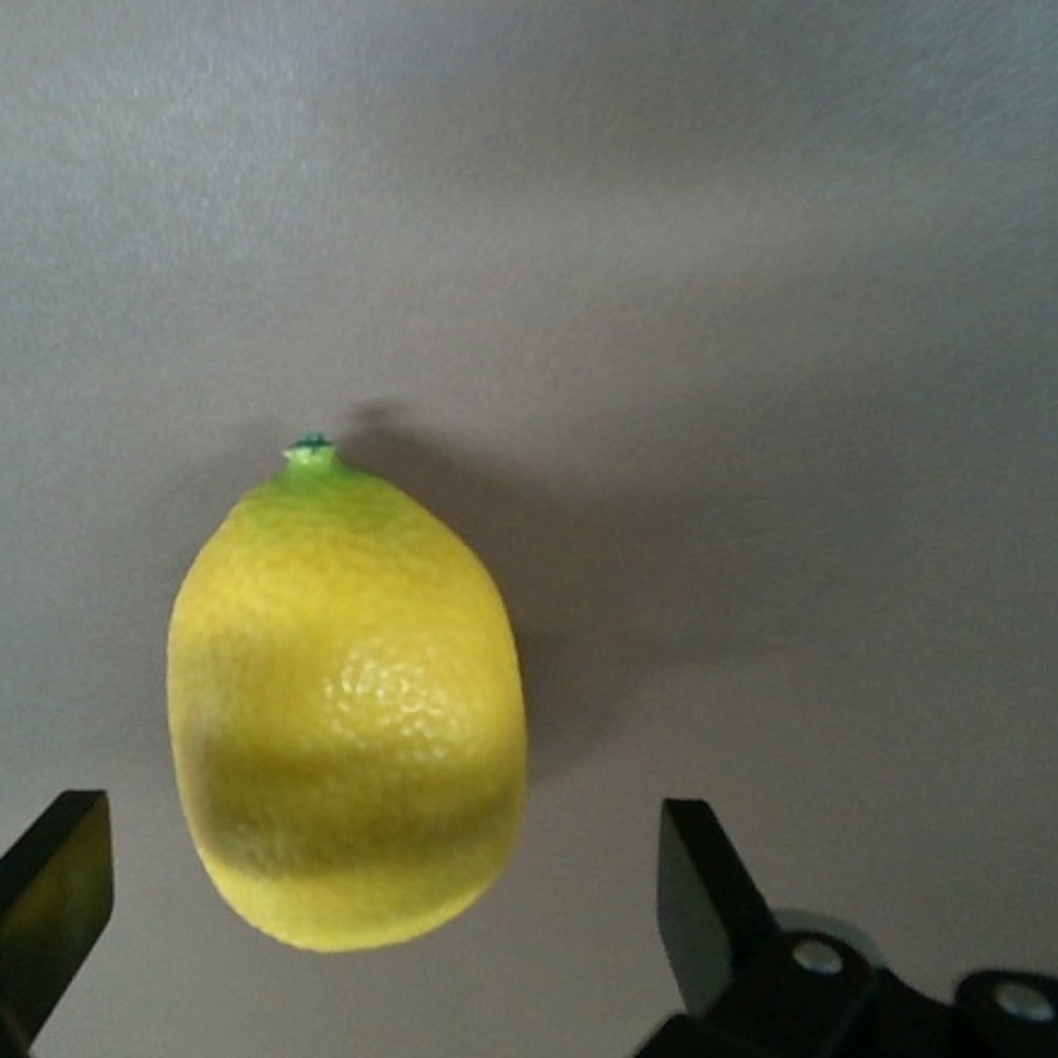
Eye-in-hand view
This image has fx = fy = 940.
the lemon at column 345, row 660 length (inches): 3.3
